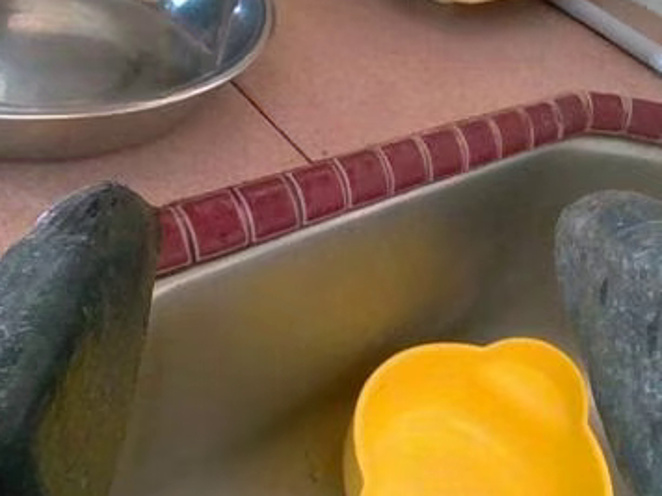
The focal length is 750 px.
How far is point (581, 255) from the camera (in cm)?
9.1
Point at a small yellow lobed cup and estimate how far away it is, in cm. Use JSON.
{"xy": [476, 472], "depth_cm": 31.2}
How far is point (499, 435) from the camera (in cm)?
32.8
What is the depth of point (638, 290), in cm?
7.7
